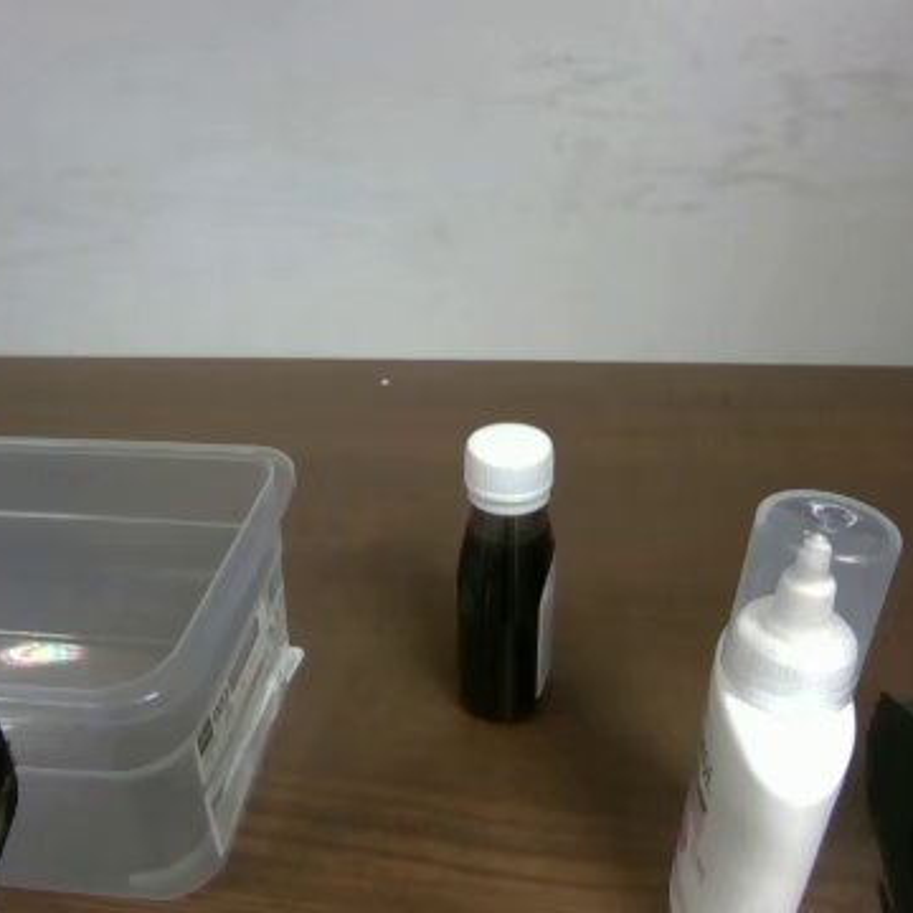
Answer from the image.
### If a hook dragged the white bottle at pixel (777, 744) horizontally until it lined up with the picture's centre, would it move left or right?
left

### Would the dark bottle at pixel (505, 556) have a smaller row number than the white bottle at pixel (777, 744) in an image array where row 0 is the top?
yes

### From the camera's view, which side of the white cap at pixel (505, 447) should I push, right or left, to slide it away from the white bottle at pixel (777, 744)?
right

### If a horizontal line swept down the image from its top edge, which would it touch first, the white bottle at pixel (777, 744) or the white cap at pixel (505, 447)?
the white cap

